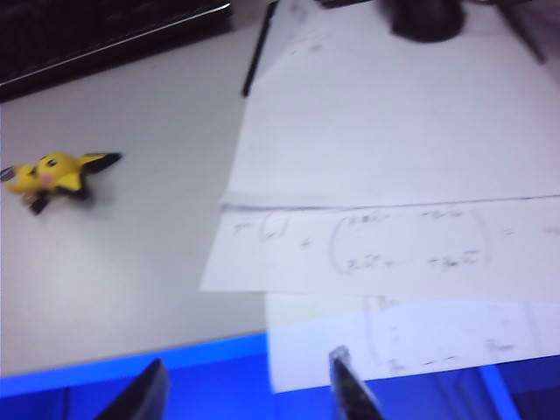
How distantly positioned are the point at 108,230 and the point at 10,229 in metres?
0.081

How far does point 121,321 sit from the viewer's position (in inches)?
8.83

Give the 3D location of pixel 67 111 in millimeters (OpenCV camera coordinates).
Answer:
(-214, -96, 395)

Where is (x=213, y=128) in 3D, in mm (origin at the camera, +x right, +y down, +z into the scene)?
(-60, -67, 333)

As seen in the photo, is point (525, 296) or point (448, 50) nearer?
point (525, 296)

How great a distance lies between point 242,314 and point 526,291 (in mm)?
143

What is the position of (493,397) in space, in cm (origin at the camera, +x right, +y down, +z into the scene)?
(8.8, 8.0, 16.8)

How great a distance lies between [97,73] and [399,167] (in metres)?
0.353

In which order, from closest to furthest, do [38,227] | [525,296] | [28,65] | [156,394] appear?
[156,394] < [525,296] < [38,227] < [28,65]

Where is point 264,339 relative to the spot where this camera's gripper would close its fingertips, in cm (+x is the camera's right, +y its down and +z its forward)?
(-0.1, 2.9, 10.6)

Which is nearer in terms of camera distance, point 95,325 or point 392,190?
point 95,325

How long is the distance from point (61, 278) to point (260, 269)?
12.9 cm

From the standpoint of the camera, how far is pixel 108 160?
12.73 inches

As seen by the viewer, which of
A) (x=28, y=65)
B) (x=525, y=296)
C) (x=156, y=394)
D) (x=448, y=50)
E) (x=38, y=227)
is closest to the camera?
(x=156, y=394)

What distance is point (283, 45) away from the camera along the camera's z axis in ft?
1.333

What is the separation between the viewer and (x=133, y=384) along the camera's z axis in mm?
85

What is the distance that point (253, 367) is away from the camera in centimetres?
19.5

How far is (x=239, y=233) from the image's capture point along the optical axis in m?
0.252

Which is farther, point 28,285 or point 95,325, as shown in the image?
point 28,285

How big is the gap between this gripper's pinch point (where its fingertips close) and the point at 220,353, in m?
0.113

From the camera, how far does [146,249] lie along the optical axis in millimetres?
256

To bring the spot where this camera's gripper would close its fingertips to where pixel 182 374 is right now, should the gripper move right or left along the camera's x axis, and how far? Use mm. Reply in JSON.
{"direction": "left", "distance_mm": 42}

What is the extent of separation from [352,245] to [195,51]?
31.1cm

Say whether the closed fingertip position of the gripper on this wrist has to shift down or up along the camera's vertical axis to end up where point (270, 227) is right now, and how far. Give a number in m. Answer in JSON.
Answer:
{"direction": "up", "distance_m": 0.026}

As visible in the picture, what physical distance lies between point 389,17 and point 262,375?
368 millimetres

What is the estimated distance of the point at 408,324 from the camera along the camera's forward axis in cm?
19.5

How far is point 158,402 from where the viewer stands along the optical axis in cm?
9.0
